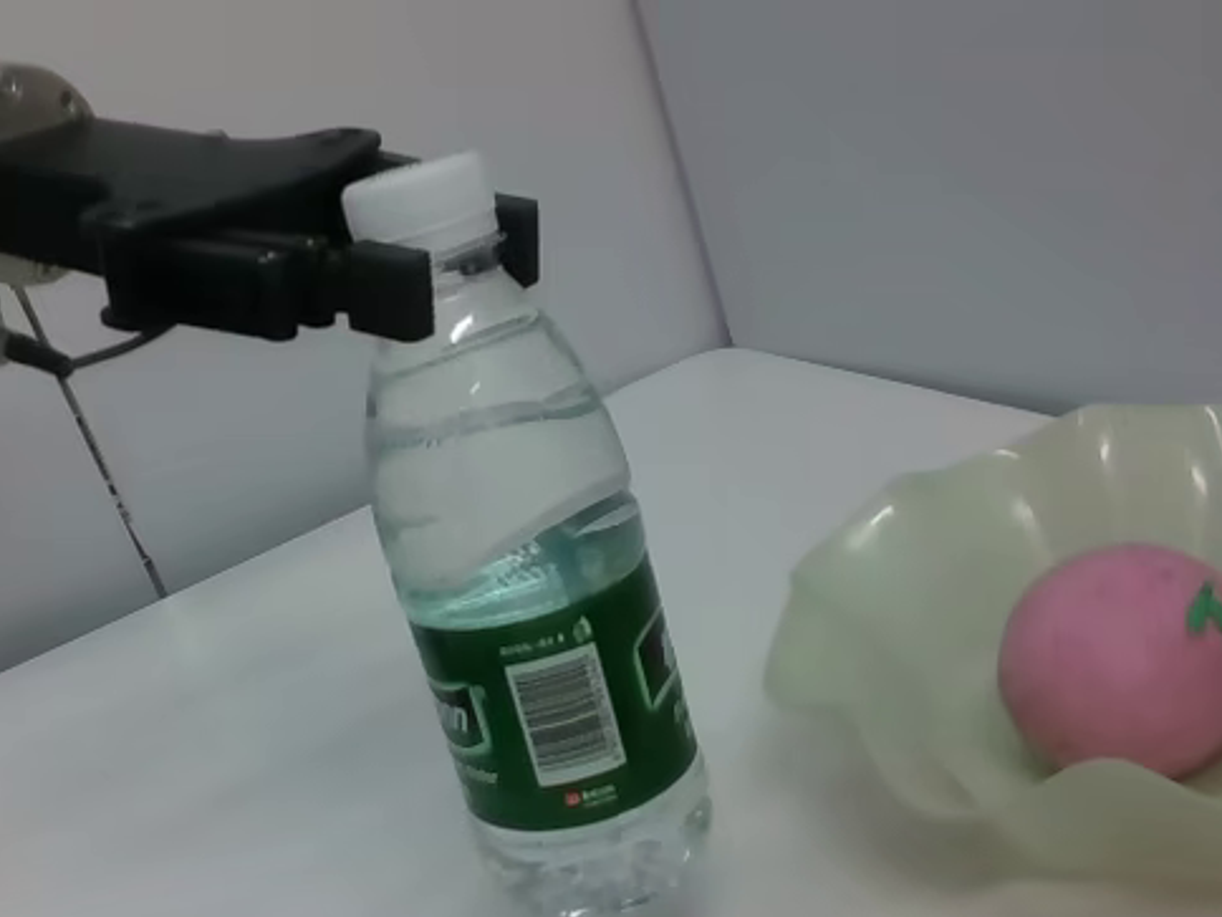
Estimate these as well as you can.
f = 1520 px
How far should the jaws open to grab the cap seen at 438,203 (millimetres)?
I'd say 19 mm.
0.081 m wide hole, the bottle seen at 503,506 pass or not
yes
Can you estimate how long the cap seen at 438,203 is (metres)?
0.032 m end to end.
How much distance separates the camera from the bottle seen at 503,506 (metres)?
0.353 m.
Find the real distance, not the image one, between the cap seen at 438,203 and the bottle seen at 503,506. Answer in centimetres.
Estimated: 6.9 cm.
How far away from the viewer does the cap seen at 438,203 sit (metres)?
It's roughly 0.340 m from the lens.
